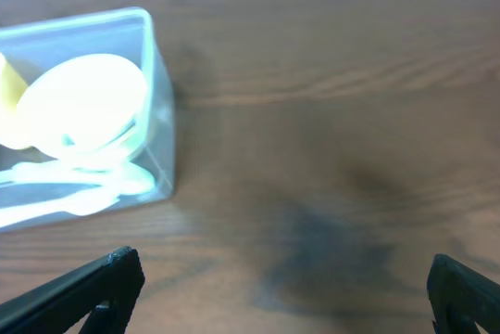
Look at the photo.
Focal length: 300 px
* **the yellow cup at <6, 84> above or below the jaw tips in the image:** above
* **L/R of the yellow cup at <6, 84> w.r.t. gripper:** left
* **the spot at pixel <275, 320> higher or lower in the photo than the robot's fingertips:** lower
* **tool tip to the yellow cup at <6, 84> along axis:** 21.9 centimeters
